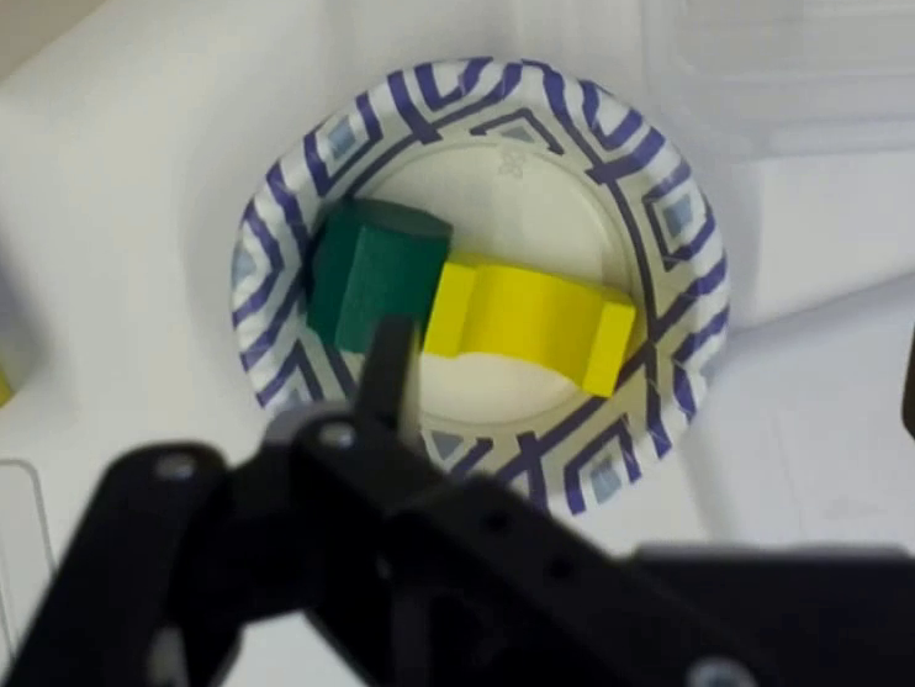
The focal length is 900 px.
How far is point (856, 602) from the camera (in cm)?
8.9
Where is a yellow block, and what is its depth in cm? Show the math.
Position in the image: (540, 318)
Edge pixels: (435, 299), (625, 347)
Apparent span = √((625 - 435)² + (347 - 299)²) = 196 px
Real span ≈ 6.1 cm
Distance = focal length × real span / apparent span = 900 × 6.1 / 196 = 28.0 cm
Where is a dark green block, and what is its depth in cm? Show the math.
Position in the image: (381, 250)
Edge pixels: (353, 351), (395, 204)
Apparent span = √((395 - 353)² + (351 - 204)²) = 153 px
Real span ≈ 4.7 cm
Distance = focal length × real span / apparent span = 900 × 4.7 / 153 = 27.6 cm
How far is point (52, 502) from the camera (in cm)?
32.7
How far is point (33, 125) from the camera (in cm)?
29.3
